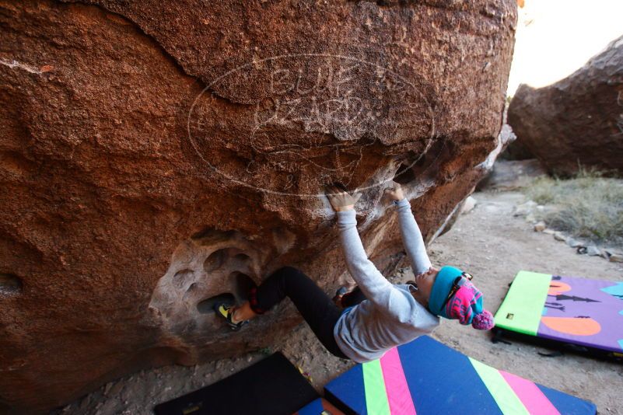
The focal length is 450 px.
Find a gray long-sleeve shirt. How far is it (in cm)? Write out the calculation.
Location: (382, 294)
Edge pixels: (377, 358), (399, 201)
Size in pixels = √((399 - 377)² + (358 - 201)²) = 159 px
Physical size ≈ 66.8 cm
Depth = focal length · physical size / size in pixels = 450 · 66.8 / 159 = 189.1 cm
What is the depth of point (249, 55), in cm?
143.1
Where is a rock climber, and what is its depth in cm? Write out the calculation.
Location: (373, 294)
Edge pixels: (215, 305), (476, 289)
Size in pixels = √((476 - 215)² + (305 - 289)²) = 261 px
Physical size ≈ 113.0 cm
Depth = focal length · physical size / size in pixels = 450 · 113.0 / 261 = 194.8 cm
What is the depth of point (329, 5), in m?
1.462
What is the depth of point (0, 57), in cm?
119.8
